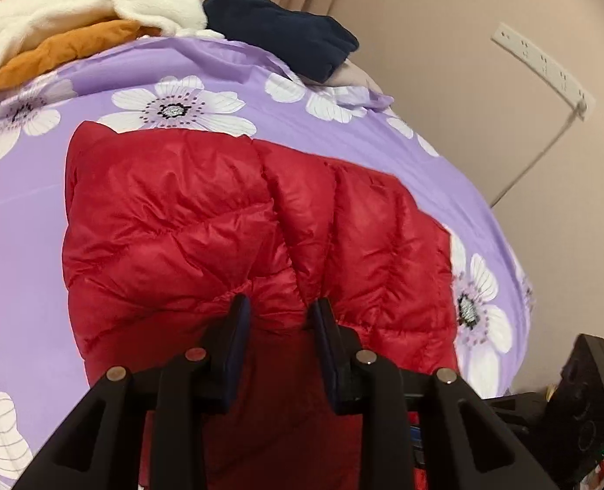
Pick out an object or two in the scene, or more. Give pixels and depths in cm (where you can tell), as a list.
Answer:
- power strip [542,67]
- red puffer jacket [241,224]: 12.0 cm
- navy garment [285,36]: 43.8 cm

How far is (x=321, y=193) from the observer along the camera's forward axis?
0.141 m

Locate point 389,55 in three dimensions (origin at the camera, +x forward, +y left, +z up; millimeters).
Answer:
(980, -424, 874)

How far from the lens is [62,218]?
18.2 cm

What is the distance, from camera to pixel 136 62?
1.014ft

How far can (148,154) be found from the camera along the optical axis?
113mm

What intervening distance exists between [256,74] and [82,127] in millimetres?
381

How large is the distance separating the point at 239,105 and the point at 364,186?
318mm

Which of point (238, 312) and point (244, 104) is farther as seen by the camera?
point (244, 104)

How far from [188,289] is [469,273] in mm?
373

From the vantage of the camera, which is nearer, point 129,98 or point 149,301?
point 149,301

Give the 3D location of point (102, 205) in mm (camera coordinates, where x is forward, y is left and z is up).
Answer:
(100, 93, 19)

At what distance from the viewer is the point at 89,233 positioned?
0.097m

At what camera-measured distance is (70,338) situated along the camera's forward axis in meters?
0.139

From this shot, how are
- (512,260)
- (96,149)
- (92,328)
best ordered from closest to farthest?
(92,328) → (96,149) → (512,260)

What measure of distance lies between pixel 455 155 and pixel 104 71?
45.85 inches

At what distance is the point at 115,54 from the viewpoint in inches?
11.08

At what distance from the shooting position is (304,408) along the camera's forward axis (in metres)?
0.098
